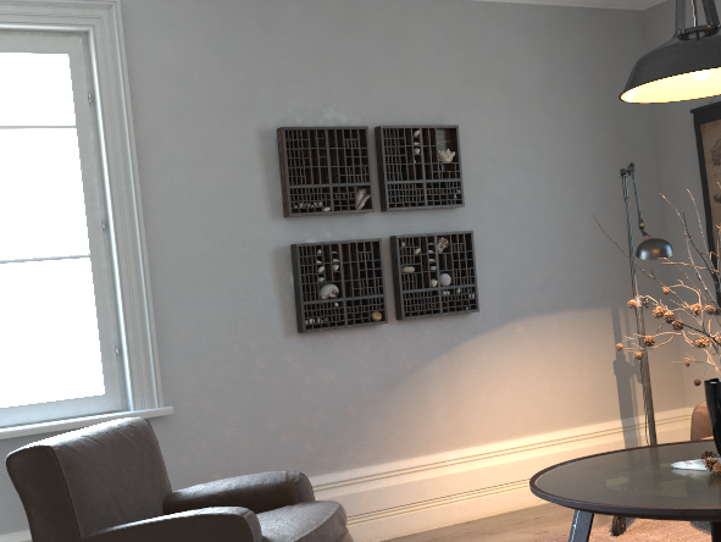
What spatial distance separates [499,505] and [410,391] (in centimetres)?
77

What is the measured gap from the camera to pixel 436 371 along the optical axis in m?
5.42

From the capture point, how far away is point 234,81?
4994mm

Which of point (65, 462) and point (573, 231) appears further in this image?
point (573, 231)

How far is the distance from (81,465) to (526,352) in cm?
299

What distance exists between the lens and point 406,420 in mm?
5300

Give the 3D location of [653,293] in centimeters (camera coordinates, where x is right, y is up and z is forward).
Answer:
(166, -13, 622)

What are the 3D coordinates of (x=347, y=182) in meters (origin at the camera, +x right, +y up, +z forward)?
(-0.07, 0.42, 5.17)

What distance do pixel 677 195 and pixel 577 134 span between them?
0.71 meters

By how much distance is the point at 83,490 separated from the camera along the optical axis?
3.26 metres

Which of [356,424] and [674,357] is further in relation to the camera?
[674,357]

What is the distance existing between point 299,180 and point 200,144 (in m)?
0.49

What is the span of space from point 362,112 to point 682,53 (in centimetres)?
232

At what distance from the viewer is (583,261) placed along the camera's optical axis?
597 centimetres

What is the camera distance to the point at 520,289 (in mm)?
5735

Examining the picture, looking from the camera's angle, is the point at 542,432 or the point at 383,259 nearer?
the point at 383,259

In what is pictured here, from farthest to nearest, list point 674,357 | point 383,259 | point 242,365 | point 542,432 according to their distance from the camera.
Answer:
point 674,357, point 542,432, point 383,259, point 242,365

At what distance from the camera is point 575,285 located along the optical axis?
5.93 m

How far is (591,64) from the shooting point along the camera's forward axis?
6131 millimetres

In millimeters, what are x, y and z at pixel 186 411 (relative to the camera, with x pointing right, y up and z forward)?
(-768, -621, 4718)

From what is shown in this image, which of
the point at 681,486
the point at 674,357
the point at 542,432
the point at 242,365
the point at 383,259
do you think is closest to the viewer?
the point at 681,486

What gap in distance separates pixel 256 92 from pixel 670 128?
2541mm

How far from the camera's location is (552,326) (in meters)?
5.82
